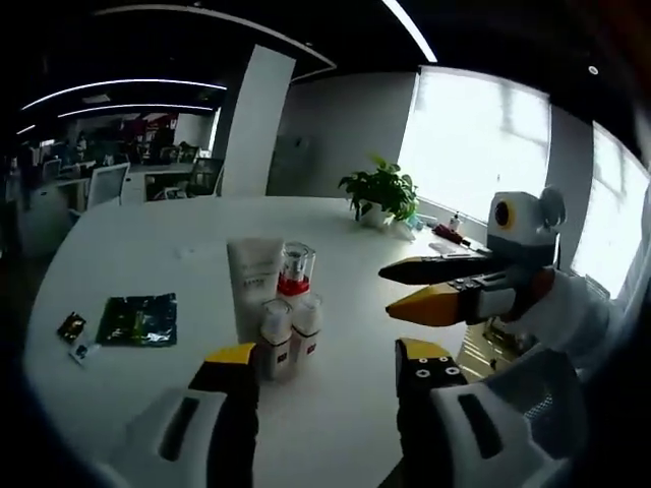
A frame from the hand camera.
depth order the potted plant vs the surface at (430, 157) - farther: The surface at (430, 157)
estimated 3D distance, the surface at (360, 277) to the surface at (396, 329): 0.7 ft
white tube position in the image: (253, 281)
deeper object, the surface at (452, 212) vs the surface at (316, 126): The surface at (316, 126)
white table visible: Yes
